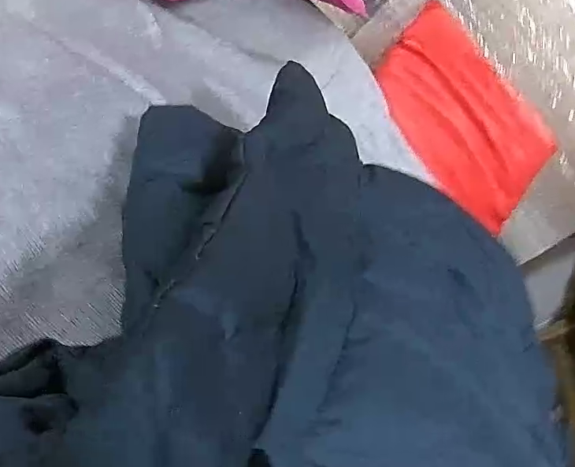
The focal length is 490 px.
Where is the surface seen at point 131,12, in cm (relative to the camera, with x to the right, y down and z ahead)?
(-10.4, -17.3, 32.7)

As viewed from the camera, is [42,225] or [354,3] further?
[354,3]

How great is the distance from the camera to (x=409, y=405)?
0.562 feet

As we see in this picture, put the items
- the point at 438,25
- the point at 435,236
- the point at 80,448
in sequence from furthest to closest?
the point at 438,25 → the point at 435,236 → the point at 80,448

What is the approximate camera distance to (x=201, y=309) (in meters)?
0.115

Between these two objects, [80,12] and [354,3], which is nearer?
[80,12]

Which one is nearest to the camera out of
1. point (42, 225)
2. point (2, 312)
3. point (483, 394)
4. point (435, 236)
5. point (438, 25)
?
point (2, 312)

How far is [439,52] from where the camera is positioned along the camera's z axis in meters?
0.839

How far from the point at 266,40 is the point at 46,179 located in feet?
1.235

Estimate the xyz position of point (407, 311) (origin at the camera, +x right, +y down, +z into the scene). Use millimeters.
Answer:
(52, 31, 202)

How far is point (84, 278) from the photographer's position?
0.493 ft

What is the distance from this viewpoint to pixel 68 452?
0.077m

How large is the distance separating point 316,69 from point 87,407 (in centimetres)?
49.2

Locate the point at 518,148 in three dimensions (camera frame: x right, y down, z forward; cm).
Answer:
(46.5, -18.5, 87.4)

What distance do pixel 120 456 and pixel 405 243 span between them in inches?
7.16

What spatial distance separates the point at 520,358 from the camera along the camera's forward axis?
10.19 inches

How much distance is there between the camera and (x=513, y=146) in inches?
34.24

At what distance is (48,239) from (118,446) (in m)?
0.090

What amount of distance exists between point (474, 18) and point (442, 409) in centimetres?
91.4

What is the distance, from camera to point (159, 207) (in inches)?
6.70

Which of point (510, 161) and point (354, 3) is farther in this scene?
point (510, 161)

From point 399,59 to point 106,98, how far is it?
707mm

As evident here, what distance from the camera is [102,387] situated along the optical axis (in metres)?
0.090
